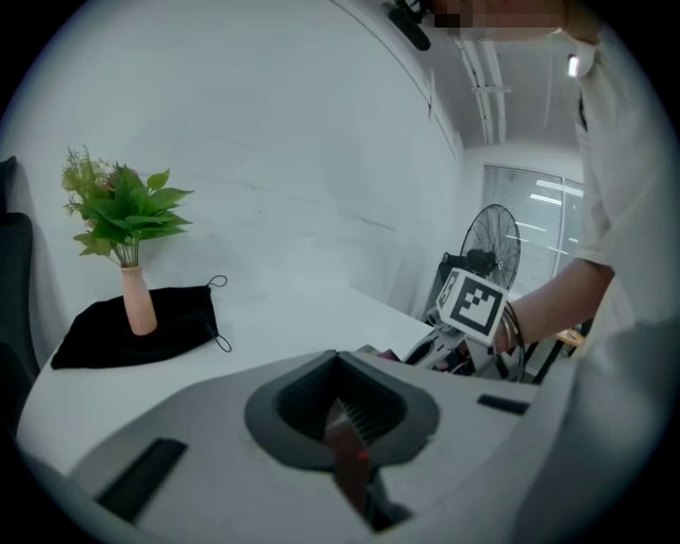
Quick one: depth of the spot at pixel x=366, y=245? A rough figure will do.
71 centimeters

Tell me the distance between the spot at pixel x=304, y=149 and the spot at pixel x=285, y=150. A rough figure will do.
6 centimeters

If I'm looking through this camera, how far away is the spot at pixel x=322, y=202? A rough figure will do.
51 centimeters

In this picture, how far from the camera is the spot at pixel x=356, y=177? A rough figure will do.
56 centimeters

